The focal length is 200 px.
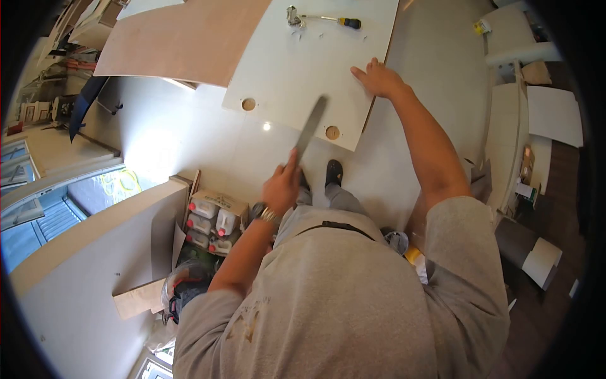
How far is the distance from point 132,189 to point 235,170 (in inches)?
44.53

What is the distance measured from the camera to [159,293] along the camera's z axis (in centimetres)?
79.6

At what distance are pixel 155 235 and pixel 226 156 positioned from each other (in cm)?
70.1

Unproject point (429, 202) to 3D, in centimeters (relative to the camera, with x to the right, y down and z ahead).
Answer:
(20.7, 1.7, 25.0)

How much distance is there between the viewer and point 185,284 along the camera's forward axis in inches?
36.63

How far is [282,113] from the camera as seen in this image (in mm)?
441

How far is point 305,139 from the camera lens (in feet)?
1.497

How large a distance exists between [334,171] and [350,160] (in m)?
0.154

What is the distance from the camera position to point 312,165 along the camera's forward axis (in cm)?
127.0

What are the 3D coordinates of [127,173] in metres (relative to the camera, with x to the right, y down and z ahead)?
(-1.583, -0.168, 1.301)

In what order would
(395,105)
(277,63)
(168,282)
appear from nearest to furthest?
(395,105) < (277,63) < (168,282)

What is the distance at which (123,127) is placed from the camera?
1.188 metres

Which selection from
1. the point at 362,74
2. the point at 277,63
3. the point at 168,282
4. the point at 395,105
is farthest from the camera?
the point at 168,282

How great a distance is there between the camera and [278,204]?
17.34 inches

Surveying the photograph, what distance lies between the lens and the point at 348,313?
0.190 meters

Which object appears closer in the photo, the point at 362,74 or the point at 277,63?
the point at 362,74

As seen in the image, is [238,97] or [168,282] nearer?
[238,97]

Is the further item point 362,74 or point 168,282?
point 168,282

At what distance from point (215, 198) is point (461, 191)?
4.013 feet

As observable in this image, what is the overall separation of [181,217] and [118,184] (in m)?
1.024

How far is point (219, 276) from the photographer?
1.170 feet

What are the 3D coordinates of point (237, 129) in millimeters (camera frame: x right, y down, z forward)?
(-371, -393, 1160)

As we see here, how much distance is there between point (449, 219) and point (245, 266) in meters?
0.378
